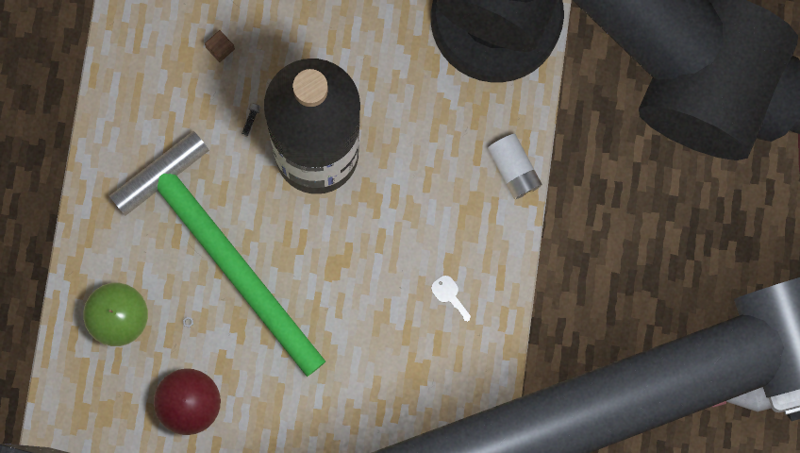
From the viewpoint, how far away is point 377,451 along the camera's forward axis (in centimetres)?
125.4

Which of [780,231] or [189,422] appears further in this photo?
[780,231]

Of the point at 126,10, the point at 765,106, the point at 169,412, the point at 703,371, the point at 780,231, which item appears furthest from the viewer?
the point at 780,231

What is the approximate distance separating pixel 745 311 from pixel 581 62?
1.47 m

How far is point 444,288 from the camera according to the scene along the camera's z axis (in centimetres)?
176.3

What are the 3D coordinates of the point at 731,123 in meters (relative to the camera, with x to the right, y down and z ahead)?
(0.286, -0.089, 1.467)

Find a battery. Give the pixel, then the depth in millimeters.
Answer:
(514, 166), 1753 millimeters

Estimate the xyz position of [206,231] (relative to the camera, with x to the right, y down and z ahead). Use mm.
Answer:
(-199, 5, 1741)

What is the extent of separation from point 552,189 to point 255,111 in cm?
101.2

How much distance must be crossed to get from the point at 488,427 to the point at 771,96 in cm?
44.5

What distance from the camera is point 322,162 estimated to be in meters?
1.60

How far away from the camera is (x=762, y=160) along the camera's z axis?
8.939ft

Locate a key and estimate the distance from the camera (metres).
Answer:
(449, 293), 1.762 metres

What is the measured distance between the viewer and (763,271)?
106.26 inches

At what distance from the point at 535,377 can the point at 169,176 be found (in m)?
1.06

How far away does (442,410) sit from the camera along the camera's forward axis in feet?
5.73

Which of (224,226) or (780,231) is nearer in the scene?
(224,226)

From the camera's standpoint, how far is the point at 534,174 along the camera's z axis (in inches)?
69.23

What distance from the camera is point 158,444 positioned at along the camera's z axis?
5.689 ft
